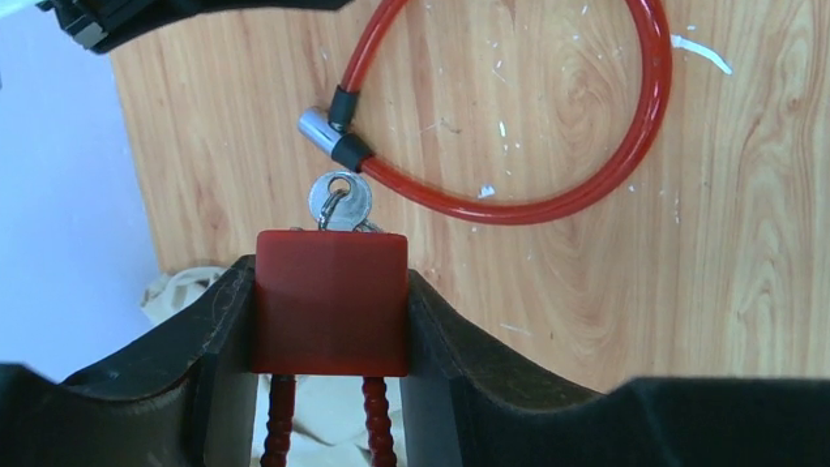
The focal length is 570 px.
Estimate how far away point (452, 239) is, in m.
0.385
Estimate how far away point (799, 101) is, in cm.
23.6
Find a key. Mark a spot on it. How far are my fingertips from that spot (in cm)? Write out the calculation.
Where the fingertips would meet: at (332, 273), depth ≈ 14.9 cm
Key: at (342, 191), depth ≈ 13.2 cm
Ahead = object depth - fingertip depth = 13.2 - 14.9 = -1.7 cm
Right of the fingertips ≈ 0.2 cm
Down from the fingertips ≈ -2.1 cm
Total distance = √(ahead² + right² + down²) = √((-1.7)² + 0.2² + (-2.1)²) = 2.7 cm
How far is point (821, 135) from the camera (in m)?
0.234
